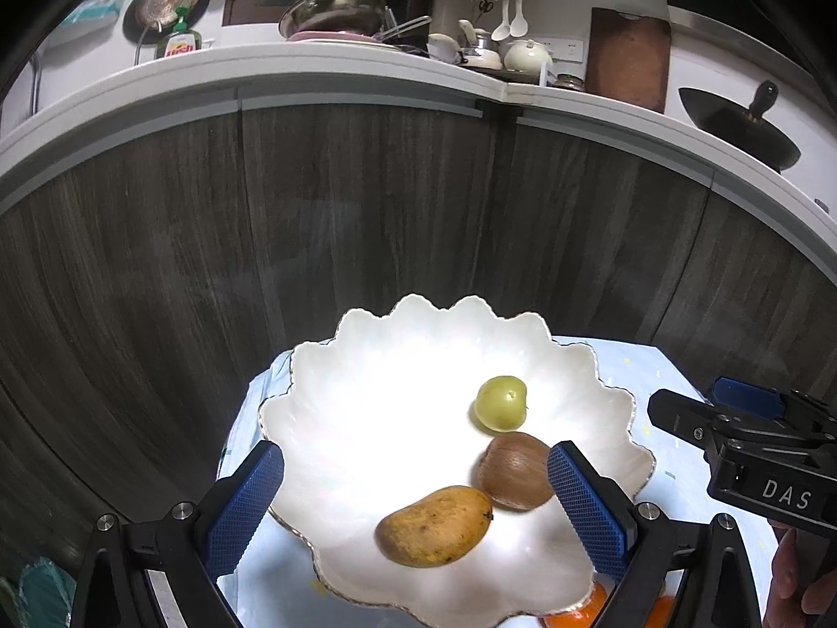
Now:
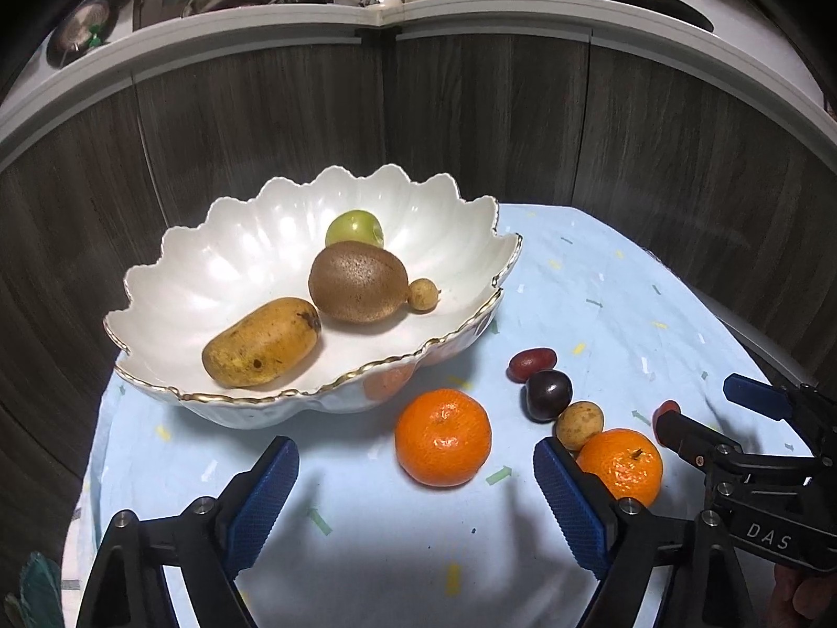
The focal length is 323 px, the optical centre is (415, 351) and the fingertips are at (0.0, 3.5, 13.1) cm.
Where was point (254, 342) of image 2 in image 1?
[449, 543]
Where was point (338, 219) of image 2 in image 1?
[493, 384]
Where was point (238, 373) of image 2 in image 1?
[428, 565]
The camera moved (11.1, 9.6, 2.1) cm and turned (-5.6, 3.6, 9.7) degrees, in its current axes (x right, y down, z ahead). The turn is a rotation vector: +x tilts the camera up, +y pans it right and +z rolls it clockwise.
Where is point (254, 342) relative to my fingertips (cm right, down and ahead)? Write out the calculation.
Match in image 1: (449, 543)
Lens distortion: too large to triangulate
Depth ~ 15.6 cm
Right of the camera ~ -8.5 cm
Down from the camera ~ -0.5 cm
From the fingertips = (right, down, depth) - fingertips = (-8.5, -0.5, 15.6) - (0.0, 3.5, 13.1) = (-8.5, -4.0, 2.5) cm
Between the fingers? no
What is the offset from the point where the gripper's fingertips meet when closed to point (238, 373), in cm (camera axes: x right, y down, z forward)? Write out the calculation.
Match in image 1: (428, 565)
Lens distortion: too large to triangulate
Depth ~ 15.4 cm
Right of the camera ~ -9.4 cm
Down from the camera ~ 1.2 cm
From the fingertips = (right, down, depth) - fingertips = (-9.4, 1.2, 15.4) - (0.0, 3.5, 13.1) = (-9.4, -2.3, 2.3) cm
Between the fingers? no
